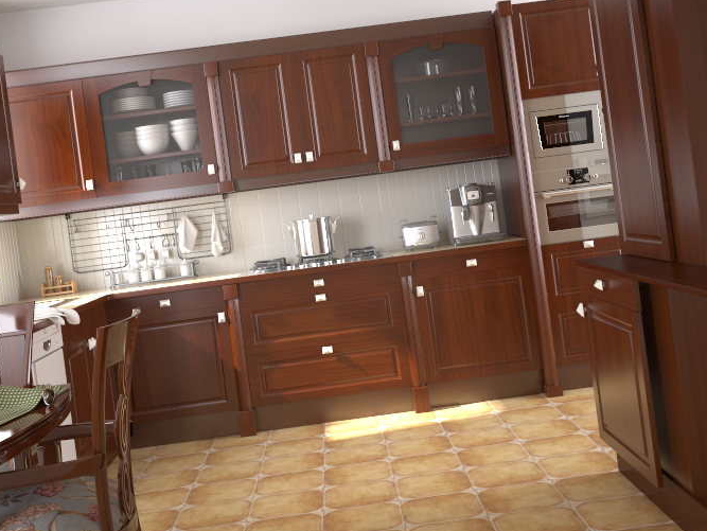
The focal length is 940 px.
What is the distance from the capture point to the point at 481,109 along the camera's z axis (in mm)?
4928

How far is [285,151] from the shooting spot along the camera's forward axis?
16.1 feet

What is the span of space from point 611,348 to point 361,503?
109cm

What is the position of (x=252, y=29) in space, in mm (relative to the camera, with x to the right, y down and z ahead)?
(-581, -1363, 5321)

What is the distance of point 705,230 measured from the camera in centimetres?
275

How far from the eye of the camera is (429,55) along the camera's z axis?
4.90 m

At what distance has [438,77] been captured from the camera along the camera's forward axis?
16.1 ft

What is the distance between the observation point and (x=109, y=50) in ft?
17.4

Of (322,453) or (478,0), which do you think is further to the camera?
(478,0)

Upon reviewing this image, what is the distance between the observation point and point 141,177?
4.90 meters

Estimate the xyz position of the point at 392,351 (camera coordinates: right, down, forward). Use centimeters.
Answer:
(20, 44, 488)

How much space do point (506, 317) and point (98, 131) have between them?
7.67 feet

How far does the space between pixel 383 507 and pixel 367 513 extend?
3.0 inches

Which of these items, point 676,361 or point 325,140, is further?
point 325,140

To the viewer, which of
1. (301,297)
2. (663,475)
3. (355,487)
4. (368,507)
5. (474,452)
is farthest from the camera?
(301,297)

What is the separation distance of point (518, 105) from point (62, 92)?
238 centimetres

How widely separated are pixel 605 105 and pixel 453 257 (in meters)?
1.60

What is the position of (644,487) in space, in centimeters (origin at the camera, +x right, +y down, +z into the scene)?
(99, 75, 324)

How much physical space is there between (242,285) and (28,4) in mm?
2018

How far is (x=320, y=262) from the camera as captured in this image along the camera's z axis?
5.01 m

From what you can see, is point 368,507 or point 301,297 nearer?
point 368,507

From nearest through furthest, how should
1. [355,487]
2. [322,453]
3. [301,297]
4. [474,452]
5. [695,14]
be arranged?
[695,14], [355,487], [474,452], [322,453], [301,297]

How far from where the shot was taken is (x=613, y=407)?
129 inches
